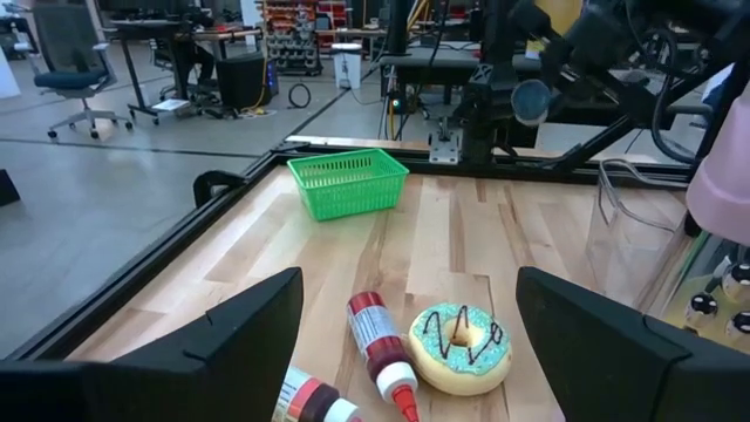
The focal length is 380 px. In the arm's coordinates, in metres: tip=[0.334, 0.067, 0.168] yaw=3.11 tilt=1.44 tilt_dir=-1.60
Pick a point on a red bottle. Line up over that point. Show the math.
Red bottle: at (377, 334)
Going straight down, the gripper lands: below the picture
Offset right in the picture ≈ -0.012 m
Offset up in the picture ≈ 0.132 m
Picture right, in the arm's axes = (cos(yaw), sin(yaw)) = (cos(3.11), sin(3.11)) = (-1.000, 0.032)
Picture up, in the arm's axes = (-sin(yaw), cos(yaw)) = (-0.032, -1.000)
Move = offset right × picture right + offset up × picture up = -0.012 × (-1.000, 0.032) + 0.132 × (-0.032, -1.000) = (0.008, -0.132) m
Target = tip + move = (0.334, 0.067) + (0.008, -0.132) = (0.342, -0.065) m
Length of the move = √(0.008² + (-0.132)²) = 0.132 m
Lined up before moving (within 0.02 m)? 0.132 ≥ 0.02, so no
